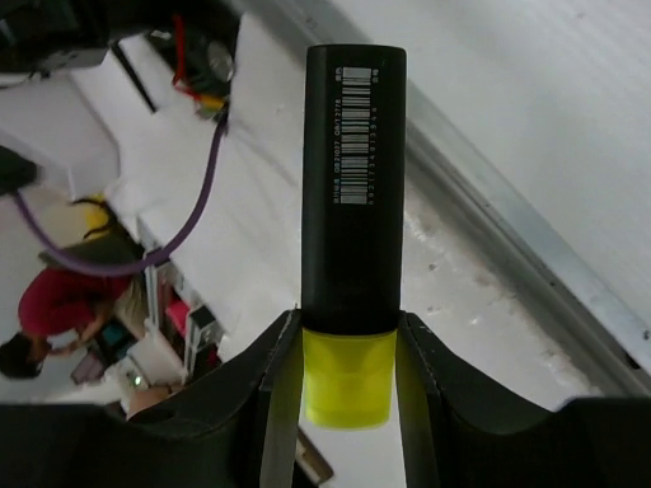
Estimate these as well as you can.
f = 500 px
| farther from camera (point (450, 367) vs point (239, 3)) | Point (239, 3). |
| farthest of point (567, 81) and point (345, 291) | Point (567, 81). |
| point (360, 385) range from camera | 0.138 m. |
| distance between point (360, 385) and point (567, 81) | 0.148 m. |
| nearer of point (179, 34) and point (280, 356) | Point (280, 356). |
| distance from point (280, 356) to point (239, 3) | 0.310 m. |
